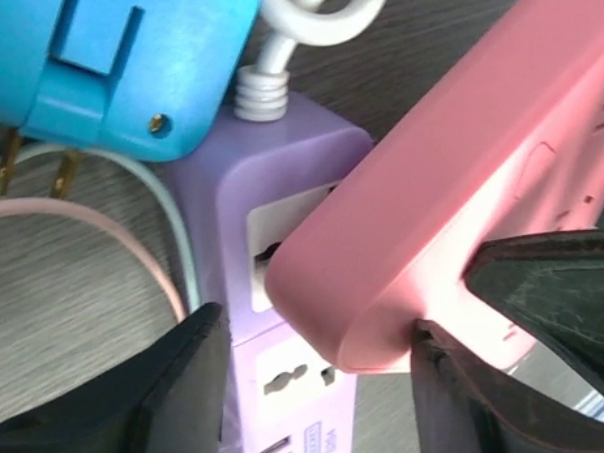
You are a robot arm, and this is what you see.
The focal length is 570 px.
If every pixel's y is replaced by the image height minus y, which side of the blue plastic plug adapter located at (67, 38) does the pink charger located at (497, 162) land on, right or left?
right

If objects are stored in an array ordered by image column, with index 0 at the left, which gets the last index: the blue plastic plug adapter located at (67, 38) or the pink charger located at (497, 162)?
the pink charger

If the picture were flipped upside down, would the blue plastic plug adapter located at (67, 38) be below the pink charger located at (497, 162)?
yes

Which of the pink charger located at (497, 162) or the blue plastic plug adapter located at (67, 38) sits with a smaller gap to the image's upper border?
the blue plastic plug adapter

